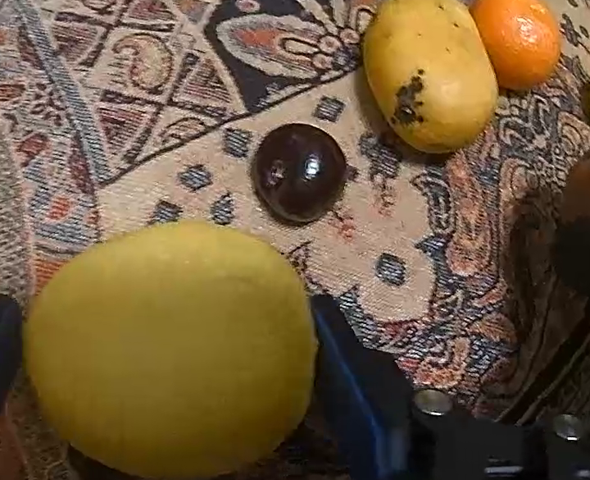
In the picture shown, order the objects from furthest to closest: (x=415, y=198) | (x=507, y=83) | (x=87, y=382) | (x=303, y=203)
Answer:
(x=507, y=83)
(x=415, y=198)
(x=303, y=203)
(x=87, y=382)

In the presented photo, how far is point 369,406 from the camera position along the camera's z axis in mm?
85

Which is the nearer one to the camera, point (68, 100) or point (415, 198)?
point (68, 100)

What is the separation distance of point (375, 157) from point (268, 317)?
9.1 cm

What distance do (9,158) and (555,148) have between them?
0.211 meters

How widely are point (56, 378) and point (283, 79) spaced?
126 millimetres

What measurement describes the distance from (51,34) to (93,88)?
30mm

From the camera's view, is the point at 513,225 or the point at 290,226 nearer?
the point at 290,226

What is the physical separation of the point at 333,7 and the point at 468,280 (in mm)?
119

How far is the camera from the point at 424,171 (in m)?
0.172

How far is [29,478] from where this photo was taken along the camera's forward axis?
4.10 inches

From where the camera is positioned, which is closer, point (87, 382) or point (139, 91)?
point (87, 382)

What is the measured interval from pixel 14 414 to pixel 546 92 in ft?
0.792

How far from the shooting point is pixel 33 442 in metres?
0.107

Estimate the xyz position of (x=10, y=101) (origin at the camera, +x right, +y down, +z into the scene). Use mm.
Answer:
(-89, -43, 138)

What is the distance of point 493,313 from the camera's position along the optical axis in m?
0.159

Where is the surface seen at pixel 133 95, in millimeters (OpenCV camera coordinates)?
(-51, -46, 151)

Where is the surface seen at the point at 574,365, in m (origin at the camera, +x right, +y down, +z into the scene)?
(0.104, 0.047, 0.160)

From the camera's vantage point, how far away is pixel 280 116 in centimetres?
16.4

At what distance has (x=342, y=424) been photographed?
3.58 inches

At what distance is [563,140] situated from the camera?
0.662 feet

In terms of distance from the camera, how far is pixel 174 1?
0.172 meters

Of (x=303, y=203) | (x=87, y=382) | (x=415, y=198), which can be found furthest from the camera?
(x=415, y=198)
